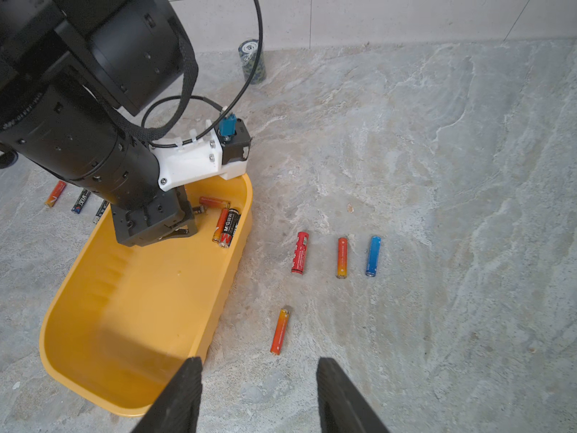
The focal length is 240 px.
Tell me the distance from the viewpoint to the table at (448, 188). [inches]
~12.8 inches
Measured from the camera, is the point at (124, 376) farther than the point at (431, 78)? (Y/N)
N
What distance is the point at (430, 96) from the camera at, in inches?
~15.5 inches
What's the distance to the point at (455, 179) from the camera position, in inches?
~13.0 inches
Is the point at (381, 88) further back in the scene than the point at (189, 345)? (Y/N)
Y
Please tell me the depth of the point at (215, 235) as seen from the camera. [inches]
~11.9 inches
